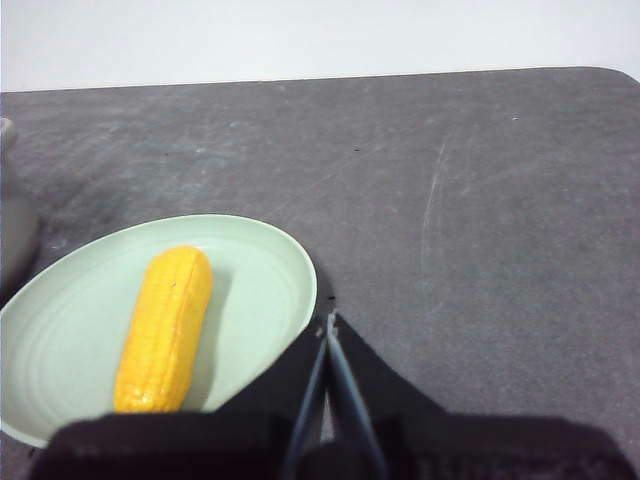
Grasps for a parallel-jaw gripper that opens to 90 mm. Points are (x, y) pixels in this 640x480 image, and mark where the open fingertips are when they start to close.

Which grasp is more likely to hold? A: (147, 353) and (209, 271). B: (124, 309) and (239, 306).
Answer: B

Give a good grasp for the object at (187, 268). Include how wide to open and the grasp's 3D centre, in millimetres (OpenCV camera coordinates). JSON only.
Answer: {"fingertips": [[114, 350], [239, 289]], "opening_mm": 84, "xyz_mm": [-95, 51, 292]}

